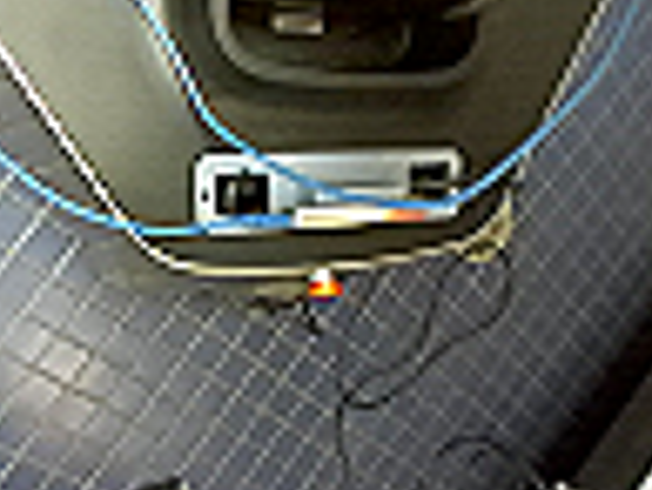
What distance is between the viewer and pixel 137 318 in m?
0.710

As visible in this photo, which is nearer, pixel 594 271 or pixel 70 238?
pixel 70 238

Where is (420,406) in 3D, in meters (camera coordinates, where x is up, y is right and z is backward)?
(-0.262, 0.150, -0.985)

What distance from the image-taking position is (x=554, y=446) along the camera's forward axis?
1185 millimetres

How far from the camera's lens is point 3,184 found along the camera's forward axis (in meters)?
0.603

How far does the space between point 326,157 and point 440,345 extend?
62.1 cm

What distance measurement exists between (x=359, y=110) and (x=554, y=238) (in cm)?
72.2

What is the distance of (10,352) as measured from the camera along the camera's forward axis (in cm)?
64.0

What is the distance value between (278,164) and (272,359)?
48.3 centimetres

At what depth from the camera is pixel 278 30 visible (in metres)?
0.449

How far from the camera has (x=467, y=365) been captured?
3.340ft

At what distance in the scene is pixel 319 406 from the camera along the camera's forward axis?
2.891 ft

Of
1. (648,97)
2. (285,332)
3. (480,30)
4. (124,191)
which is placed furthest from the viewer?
(648,97)

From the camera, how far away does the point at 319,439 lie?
35.26 inches

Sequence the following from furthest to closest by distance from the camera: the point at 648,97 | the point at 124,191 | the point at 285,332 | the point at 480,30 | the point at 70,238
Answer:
1. the point at 648,97
2. the point at 285,332
3. the point at 70,238
4. the point at 480,30
5. the point at 124,191

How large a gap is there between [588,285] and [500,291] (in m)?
0.210

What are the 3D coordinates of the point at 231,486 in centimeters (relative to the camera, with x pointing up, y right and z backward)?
(-34.6, -13.4, -83.3)

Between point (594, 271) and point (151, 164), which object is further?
point (594, 271)

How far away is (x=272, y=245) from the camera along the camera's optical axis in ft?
1.355

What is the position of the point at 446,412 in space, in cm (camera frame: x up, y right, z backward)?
(-28.1, 19.9, -101.9)

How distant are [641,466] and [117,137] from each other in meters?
0.942

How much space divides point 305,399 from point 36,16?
65.9cm
